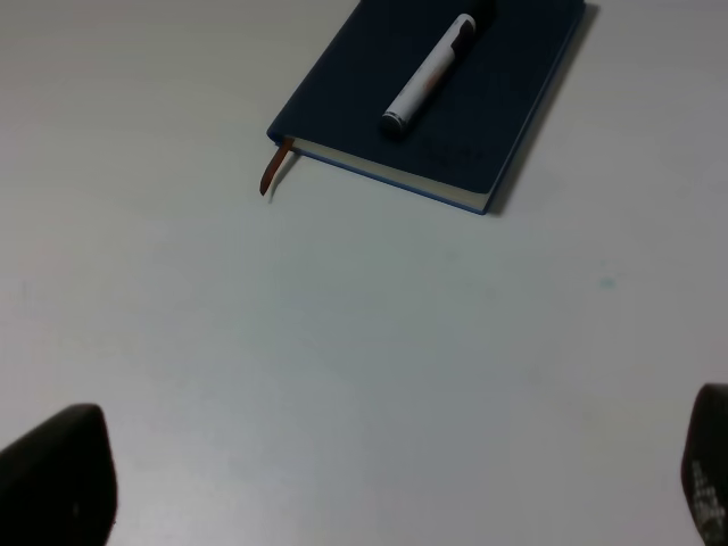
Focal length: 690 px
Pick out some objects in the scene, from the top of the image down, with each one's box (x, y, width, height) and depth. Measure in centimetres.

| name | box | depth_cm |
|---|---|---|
| dark blue notebook | [267, 0, 318, 214] | 42.2 |
| white marker pen | [380, 0, 115, 138] | 45.3 |

